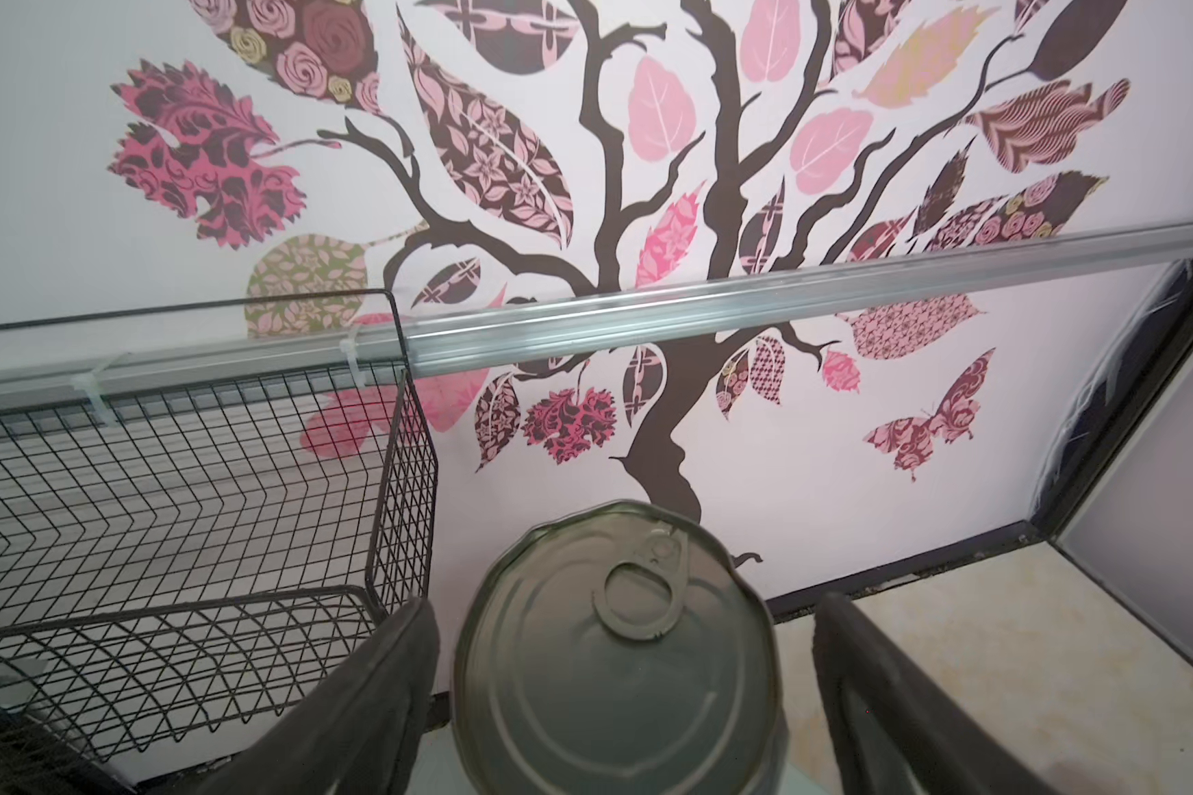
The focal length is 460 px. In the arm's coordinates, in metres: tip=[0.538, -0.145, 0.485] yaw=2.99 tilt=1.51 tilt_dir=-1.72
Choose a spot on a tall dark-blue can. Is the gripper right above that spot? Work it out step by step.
Tall dark-blue can: at (617, 670)
Going straight down, the gripper lands at: (617, 673)
Error right in the image ≈ 0.000 m
Error up in the image ≈ 0.001 m
Image right, in the arm's axes = (cos(yaw), sin(yaw)) = (cos(2.99), sin(2.99)) = (-0.989, 0.151)
Image up, in the arm's axes = (-sin(yaw), cos(yaw)) = (-0.151, -0.989)
Move = error right × image right + error up × image up = 0.000 × (-0.989, 0.151) + 0.001 × (-0.151, -0.989) = (0.000, -0.001) m
Goal = tip + move = (0.538, -0.145) + (0.000, -0.001) = (0.538, -0.146) m
Length of the move = √(0.000² + (-0.001)²) = 0.001 m
Lined up (within 0.02 m)? 0.001 < 0.02, so yes
